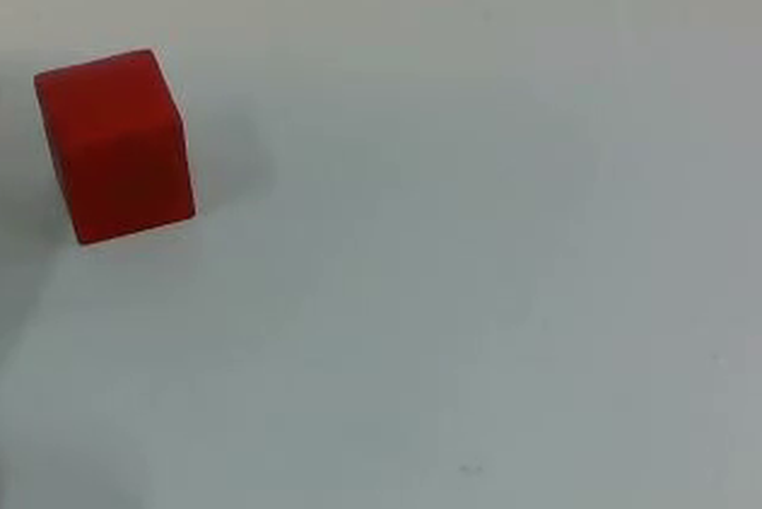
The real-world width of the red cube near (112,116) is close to 50 mm.
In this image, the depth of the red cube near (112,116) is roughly 556 mm.
